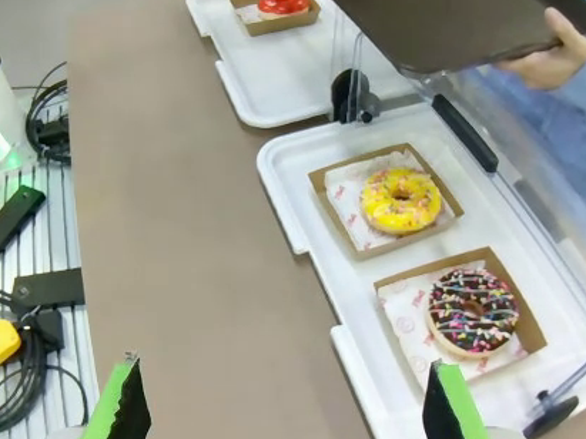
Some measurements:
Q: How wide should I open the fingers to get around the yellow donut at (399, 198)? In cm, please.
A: ~9.4 centimeters.
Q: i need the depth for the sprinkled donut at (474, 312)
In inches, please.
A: ~18.7 inches.
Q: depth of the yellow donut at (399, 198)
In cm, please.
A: ~59.4 centimeters.
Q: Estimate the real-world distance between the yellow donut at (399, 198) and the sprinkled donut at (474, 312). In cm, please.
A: ~17.4 centimeters.
